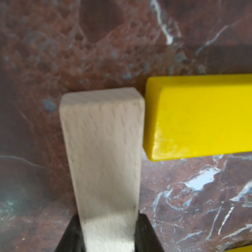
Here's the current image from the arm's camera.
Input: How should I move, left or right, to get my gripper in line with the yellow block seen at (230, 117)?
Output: right
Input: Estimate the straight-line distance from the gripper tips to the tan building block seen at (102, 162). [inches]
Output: 2.0
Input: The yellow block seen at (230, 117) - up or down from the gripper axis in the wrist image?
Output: up
